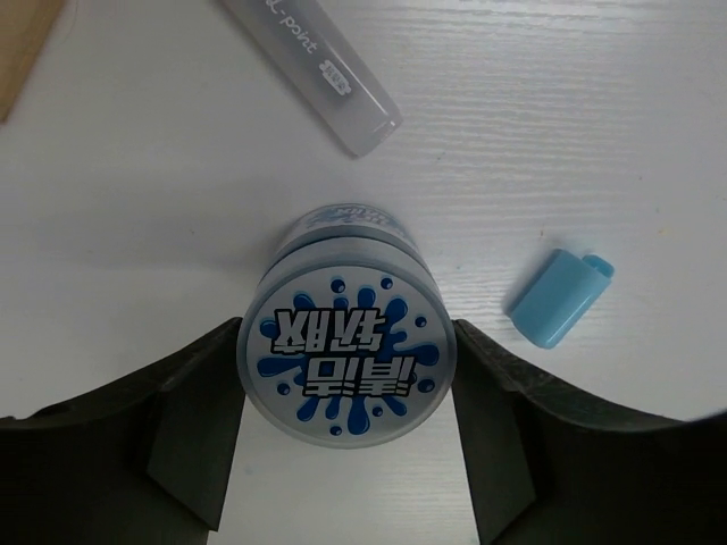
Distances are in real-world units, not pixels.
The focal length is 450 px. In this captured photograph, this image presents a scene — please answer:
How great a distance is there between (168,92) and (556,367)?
0.669 ft

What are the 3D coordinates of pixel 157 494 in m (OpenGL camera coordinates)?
(-0.038, -0.039, -0.080)

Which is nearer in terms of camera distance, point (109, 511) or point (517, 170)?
point (109, 511)

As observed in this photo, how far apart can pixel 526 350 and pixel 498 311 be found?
0.026 meters

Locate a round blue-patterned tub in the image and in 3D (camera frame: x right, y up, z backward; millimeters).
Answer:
(348,353), at (-5, -21, -126)

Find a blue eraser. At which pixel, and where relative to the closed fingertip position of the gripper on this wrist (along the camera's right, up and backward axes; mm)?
(560, 299), offset (86, 8, -34)

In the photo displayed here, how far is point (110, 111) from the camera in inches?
6.42

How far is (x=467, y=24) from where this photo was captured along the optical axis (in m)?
0.159

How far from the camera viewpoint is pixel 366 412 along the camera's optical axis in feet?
0.436

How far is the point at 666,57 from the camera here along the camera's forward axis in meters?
0.166

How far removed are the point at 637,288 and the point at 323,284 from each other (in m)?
0.157

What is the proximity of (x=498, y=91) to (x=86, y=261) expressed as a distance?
0.584 feet

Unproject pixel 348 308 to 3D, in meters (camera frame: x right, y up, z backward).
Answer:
(-0.005, -0.008, -0.121)

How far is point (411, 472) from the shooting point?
23.1 cm

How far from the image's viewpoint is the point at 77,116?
0.163 m

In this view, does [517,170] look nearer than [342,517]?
Yes

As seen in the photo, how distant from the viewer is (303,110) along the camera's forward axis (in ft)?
0.546

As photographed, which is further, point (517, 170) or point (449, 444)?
point (449, 444)

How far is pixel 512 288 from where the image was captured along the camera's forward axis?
196 millimetres
